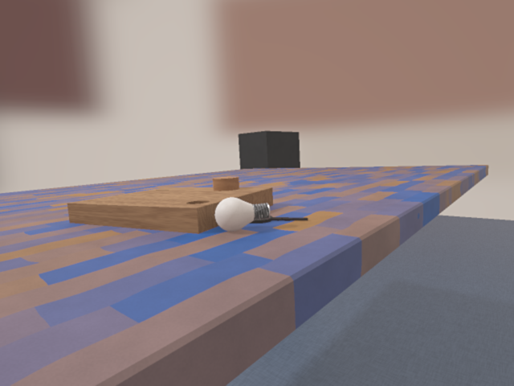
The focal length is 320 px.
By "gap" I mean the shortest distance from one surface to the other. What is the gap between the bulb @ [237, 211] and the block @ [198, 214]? 1 cm
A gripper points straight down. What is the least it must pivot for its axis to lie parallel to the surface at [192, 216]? 0 degrees
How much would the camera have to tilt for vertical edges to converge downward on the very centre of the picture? 83 degrees
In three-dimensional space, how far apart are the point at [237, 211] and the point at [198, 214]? 3 cm
